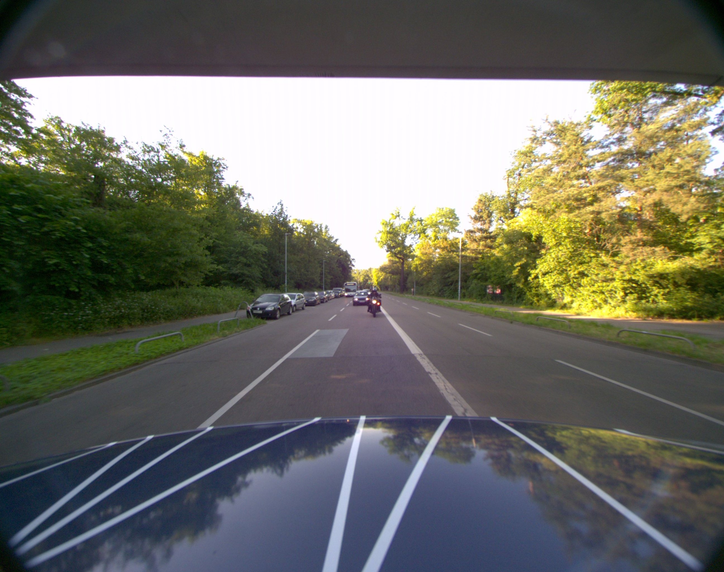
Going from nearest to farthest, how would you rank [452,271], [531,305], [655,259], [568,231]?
[655,259] < [568,231] < [531,305] < [452,271]

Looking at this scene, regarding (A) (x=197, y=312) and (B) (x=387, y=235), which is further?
(B) (x=387, y=235)

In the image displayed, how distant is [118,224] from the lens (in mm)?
9347

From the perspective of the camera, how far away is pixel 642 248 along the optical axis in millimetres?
14473

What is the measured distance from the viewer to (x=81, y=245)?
824cm

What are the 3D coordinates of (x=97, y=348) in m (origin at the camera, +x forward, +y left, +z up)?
(7.50, 7.85, -1.76)

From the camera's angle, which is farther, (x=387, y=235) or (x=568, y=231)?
(x=387, y=235)

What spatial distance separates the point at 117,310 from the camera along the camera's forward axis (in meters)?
9.80

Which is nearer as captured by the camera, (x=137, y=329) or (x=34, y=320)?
(x=34, y=320)

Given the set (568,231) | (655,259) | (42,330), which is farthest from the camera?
(568,231)

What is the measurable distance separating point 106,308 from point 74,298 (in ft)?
3.27

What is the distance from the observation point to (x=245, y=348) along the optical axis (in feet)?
25.4

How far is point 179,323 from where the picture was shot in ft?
41.7

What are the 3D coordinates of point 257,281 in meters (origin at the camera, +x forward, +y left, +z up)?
(28.05, 11.69, 0.78)

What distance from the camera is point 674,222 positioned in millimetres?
14491

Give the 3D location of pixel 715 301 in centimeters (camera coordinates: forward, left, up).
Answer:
(1184, -1641, -59)

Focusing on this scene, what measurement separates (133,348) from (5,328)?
3.18m

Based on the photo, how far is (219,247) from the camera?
2660 cm

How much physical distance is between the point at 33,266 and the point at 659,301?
80.0 feet

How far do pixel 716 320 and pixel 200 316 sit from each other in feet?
84.0

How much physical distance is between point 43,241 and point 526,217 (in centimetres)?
2832

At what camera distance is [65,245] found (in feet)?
25.3

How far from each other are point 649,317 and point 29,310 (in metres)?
24.1
